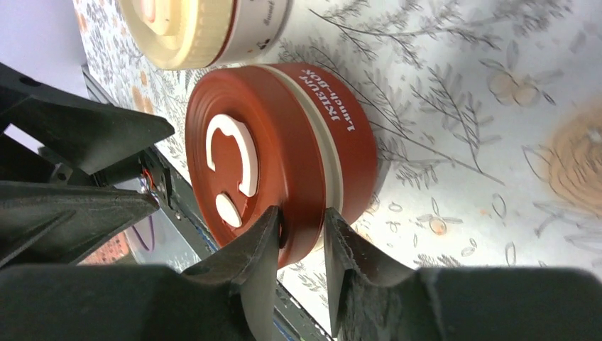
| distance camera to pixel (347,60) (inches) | 6.8 |
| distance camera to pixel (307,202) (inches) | 5.4 |
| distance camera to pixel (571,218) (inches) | 4.8 |
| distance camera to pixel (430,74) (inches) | 5.6 |
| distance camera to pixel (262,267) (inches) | 3.0 |
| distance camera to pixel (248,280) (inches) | 2.4 |
